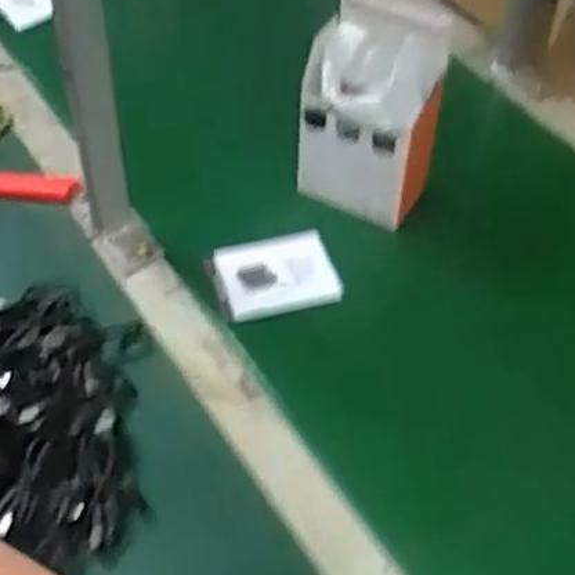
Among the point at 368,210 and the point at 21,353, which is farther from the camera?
the point at 368,210

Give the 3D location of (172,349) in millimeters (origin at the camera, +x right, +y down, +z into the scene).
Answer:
(-85, 45, 672)

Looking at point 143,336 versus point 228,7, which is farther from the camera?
point 228,7

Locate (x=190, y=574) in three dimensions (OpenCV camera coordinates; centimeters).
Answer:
(-5.9, 17.2, 55.0)

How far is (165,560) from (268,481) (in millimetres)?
96

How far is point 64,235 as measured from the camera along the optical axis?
76.1 centimetres

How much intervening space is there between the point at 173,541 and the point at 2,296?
0.258 meters

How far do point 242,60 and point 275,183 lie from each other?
35.8 cm

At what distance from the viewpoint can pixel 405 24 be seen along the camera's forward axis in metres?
0.720

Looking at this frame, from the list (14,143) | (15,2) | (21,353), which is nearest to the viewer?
(21,353)

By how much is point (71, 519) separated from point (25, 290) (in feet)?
0.697

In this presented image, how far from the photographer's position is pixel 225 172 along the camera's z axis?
1.959 meters

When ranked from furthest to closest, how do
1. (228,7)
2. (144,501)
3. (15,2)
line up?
(228,7) → (15,2) → (144,501)

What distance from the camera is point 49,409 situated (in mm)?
599

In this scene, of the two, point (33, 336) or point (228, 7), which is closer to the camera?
point (33, 336)

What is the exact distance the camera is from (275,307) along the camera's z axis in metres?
0.731

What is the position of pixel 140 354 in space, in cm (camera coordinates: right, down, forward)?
(-11.0, 5.0, 68.2)

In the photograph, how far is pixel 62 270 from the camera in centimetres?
72.4

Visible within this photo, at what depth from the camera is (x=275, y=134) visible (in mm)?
1904

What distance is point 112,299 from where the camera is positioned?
0.706 metres

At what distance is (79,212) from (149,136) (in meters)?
1.111

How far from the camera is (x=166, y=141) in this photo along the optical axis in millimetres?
1873

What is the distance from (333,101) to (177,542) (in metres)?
0.359
